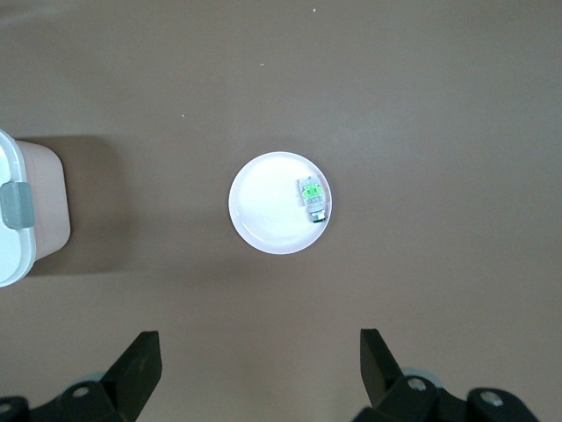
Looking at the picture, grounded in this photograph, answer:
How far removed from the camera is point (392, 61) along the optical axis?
0.593 m

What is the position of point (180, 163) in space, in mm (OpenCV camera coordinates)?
(-186, -88, 616)

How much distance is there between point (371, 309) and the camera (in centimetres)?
64.8

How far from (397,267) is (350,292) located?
3.89 inches

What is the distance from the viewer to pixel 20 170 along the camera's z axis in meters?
0.474

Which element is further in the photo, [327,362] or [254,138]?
[327,362]

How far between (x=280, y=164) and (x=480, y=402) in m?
0.536

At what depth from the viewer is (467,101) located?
0.600 metres

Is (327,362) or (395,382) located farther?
(327,362)

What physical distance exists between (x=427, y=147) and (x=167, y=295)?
1.822 ft

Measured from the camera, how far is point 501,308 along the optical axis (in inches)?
25.44

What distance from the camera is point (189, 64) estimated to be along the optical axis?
23.39 inches

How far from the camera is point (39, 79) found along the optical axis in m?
0.598

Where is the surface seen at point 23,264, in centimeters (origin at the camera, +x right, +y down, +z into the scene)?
(-37.5, 7.5, 48.5)

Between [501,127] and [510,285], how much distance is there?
0.297m

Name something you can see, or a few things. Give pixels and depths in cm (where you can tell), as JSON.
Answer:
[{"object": "pink plate", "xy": [264, 211], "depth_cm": 62.0}, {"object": "white lidded box", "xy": [12, 254], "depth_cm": 48.0}, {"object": "clear-and-green small block", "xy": [313, 199]}]

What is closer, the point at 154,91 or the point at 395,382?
the point at 395,382

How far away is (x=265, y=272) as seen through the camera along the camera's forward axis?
640mm
